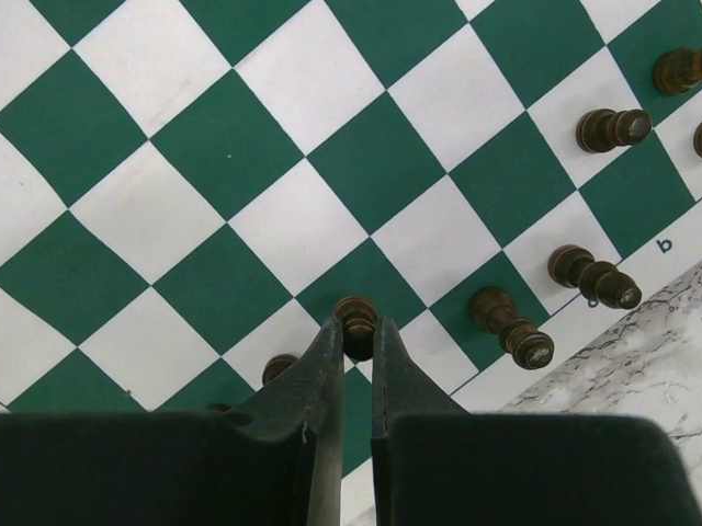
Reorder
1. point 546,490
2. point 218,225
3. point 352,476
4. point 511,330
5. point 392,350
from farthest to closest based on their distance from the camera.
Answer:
point 352,476 > point 218,225 > point 511,330 > point 392,350 > point 546,490

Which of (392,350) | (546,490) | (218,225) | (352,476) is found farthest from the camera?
(352,476)

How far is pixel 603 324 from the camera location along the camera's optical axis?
191 mm

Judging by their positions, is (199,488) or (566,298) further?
(566,298)

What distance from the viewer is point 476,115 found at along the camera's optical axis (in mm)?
170

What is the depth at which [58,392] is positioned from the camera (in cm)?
18.7

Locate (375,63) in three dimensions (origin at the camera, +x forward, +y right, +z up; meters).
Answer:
(0.165, 0.009, 0.069)

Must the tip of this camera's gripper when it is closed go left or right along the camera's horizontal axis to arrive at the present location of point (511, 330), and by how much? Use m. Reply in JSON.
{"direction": "right", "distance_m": 0.049}

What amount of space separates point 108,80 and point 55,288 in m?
0.08

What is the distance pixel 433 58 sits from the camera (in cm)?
16.5

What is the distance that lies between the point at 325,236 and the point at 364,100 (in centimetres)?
5.0

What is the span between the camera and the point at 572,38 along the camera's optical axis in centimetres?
16.6

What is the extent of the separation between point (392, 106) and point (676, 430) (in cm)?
19.4

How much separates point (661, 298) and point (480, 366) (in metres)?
0.08

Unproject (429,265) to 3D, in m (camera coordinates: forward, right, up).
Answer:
(0.182, 0.031, -0.001)

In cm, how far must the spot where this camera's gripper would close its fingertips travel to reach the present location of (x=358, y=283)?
3.6

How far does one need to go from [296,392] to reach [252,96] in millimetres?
115

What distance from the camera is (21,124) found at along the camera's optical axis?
0.17 metres

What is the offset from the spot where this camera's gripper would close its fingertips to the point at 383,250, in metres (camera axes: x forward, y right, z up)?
(0.031, 0.009, 0.025)

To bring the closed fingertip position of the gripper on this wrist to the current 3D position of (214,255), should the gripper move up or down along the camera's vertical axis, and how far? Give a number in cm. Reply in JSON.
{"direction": "up", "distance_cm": 2.3}

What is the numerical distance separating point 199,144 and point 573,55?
137 mm

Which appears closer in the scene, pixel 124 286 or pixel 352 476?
pixel 124 286

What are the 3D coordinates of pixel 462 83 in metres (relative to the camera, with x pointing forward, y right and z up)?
(0.168, 0.040, 0.064)

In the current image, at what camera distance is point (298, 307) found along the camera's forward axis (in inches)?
7.24

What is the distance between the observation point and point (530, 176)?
0.18 meters

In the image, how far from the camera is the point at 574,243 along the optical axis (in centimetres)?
18.3

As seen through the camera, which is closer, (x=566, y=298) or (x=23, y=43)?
(x=23, y=43)
